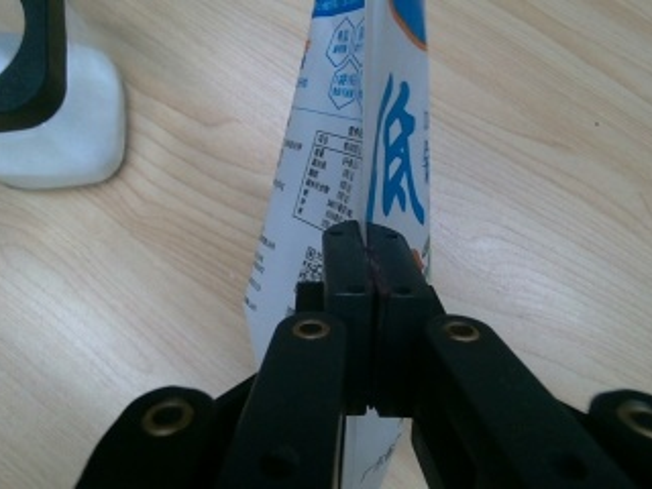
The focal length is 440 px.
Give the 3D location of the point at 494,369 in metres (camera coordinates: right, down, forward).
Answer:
(0.024, 0.018, 0.063)

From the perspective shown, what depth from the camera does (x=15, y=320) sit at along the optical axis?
0.728 feet

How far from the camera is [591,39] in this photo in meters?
0.265

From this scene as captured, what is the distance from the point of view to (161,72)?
252 millimetres

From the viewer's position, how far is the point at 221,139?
0.803ft

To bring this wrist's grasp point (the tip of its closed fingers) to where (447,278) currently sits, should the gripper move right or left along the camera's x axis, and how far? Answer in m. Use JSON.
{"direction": "right", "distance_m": 0.056}

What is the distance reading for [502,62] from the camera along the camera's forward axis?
0.853ft

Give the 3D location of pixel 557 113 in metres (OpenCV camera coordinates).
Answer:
(0.133, -0.076, 0.255)

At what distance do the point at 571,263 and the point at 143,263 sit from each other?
227 millimetres

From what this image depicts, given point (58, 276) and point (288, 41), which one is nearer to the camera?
point (58, 276)

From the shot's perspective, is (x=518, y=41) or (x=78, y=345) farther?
(x=518, y=41)

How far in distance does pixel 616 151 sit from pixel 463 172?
0.296 feet

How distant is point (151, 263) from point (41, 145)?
7.5 cm

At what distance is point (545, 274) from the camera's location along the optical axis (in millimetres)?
236

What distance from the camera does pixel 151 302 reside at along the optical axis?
0.741 feet

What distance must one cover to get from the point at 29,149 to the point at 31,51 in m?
0.058

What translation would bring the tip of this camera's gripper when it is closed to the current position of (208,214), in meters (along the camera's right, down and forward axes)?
(-0.071, -0.022, 0.123)

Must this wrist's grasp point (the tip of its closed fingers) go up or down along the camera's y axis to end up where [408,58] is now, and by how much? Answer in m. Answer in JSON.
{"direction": "up", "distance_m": 0.056}

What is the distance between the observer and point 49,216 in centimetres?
23.3

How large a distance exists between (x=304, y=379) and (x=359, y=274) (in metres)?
0.029

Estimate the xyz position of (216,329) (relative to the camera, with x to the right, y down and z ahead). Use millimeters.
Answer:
(-55, 43, 224)

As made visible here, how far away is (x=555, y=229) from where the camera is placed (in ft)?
0.790

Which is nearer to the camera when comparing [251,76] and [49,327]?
[49,327]

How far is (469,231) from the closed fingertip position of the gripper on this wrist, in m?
0.145

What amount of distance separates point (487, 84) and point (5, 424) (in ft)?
1.021
